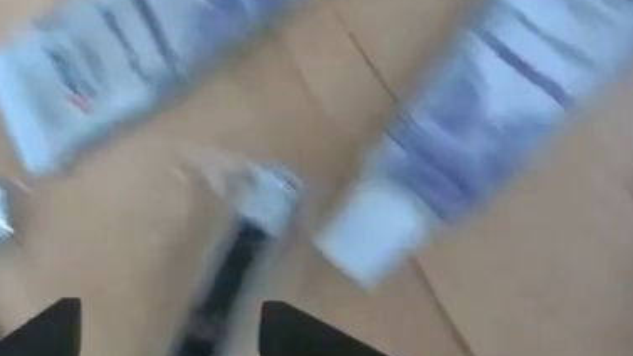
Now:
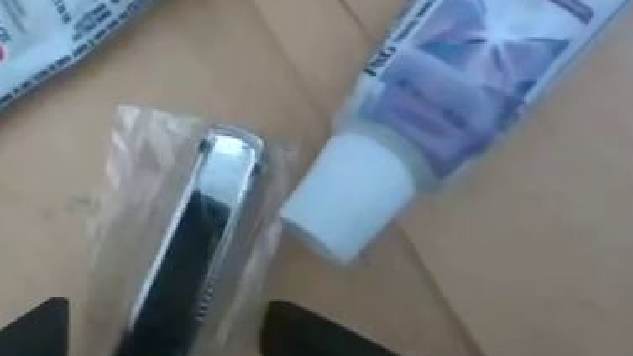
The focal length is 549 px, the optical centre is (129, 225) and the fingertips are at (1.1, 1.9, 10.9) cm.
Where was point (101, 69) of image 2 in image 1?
[167, 111]
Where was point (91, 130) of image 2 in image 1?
[156, 162]
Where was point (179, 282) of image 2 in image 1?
[223, 292]
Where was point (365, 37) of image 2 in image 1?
[387, 95]
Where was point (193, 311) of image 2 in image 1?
[233, 312]
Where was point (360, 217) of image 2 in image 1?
[378, 250]
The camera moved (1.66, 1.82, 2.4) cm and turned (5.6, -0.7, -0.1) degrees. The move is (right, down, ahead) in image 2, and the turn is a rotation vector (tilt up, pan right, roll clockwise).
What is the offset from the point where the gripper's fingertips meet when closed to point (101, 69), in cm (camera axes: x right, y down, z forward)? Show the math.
Same point in image 1: (167, 111)
Lens distortion: small
Without the rotation = (167, 111) rotated by (-5.6, 0.7, 0.1) degrees = (173, 166)
Disparity in y = 166 - 69 = 97 px
Pixels from centre = 166 - 225 = -59 px
Depth = (focal length · move down - pixels from centre · move ahead) / disparity = (549 · 1.82 - (-59) · 2.4) / 97 = (999.18 - (-141.6)) / 97 = 1140.78 / 97 = 11.8 cm
Right of the camera = (x - centre x) · depth / focal length = (101 - 129) · 11.8 / 549 = -0.6 cm
Down from the camera = (y - centre y) · depth / focal length = (69 - 225) · 11.8 / 549 = -3.4 cm
From the fingertips = (right, down, depth) - fingertips = (-0.6, -3.4, 11.8) - (1.1, 1.9, 10.9) = (-1.7, -5.3, 0.9) cm
Between the fingers? no
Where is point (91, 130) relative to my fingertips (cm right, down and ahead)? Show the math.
Same point in image 1: (156, 162)
Lens distortion: small
Without the rotation = (156, 162) rotated by (-5.6, 0.7, 0.1) degrees = (163, 216)
Disparity in y = 216 - 130 = 86 px
Pixels from centre = 216 - 225 = -9 px
Depth = (focal length · move down - pixels from centre · move ahead) / disparity = (549 · 1.82 - (-9) · 2.4) / 86 = (999.18 - (-21.6)) / 86 = 1020.78 / 86 = 11.9 cm
Right of the camera = (x - centre x) · depth / focal length = (91 - 129) · 11.9 / 549 = -0.8 cm
Down from the camera = (y - centre y) · depth / focal length = (130 - 225) · 11.9 / 549 = -2.1 cm
From the fingertips = (right, down, depth) - fingertips = (-0.8, -2.1, 11.9) - (1.1, 1.9, 10.9) = (-1.9, -4.0, 1.0) cm
Between the fingers? no
